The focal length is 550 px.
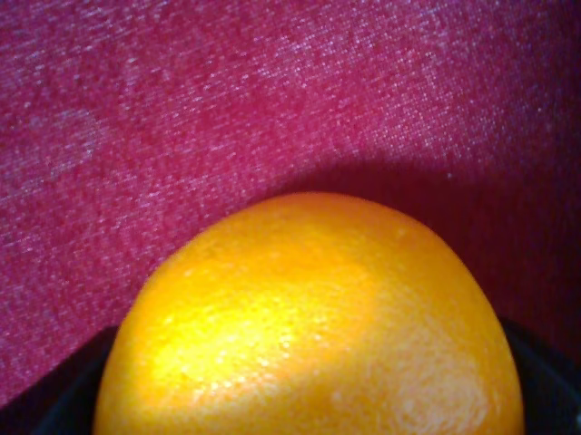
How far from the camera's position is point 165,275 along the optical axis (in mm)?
92

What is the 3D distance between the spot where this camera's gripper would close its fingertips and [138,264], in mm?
49

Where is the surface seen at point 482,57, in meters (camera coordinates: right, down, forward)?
(0.041, -0.036, 0.123)

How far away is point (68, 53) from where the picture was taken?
123 mm

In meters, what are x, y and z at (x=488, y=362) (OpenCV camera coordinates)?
(0.029, 0.021, 0.083)

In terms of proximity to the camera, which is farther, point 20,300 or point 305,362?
point 20,300

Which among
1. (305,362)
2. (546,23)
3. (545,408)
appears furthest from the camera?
(546,23)

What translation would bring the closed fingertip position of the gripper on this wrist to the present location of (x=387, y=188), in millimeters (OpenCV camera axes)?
(19, -38, 8)

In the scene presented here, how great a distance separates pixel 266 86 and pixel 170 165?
2.9 centimetres

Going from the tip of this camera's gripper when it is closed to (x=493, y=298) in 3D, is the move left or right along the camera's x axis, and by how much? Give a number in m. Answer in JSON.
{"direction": "right", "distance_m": 0.047}

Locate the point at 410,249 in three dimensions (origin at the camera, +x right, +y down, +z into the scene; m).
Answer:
(0.018, 0.005, 0.088)

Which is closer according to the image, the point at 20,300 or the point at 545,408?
the point at 545,408

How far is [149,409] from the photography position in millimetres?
78

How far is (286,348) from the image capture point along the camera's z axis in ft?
0.250

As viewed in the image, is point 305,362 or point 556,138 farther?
point 556,138

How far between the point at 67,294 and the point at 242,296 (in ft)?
0.257

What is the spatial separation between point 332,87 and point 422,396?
2.93 inches

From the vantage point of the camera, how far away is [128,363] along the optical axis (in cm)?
8.4

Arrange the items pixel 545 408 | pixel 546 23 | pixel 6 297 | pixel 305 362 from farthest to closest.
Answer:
pixel 6 297 > pixel 546 23 > pixel 545 408 > pixel 305 362

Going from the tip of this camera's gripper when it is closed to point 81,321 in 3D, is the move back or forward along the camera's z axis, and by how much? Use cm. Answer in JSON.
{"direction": "forward", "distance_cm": 1.9}

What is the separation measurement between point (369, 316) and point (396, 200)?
0.060m

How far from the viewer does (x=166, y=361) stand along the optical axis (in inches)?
3.12

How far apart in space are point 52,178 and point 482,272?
107 mm

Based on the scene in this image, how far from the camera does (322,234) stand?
0.087m

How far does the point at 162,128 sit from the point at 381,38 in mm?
54

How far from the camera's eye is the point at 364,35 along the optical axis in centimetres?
12.2

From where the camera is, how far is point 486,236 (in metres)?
0.135
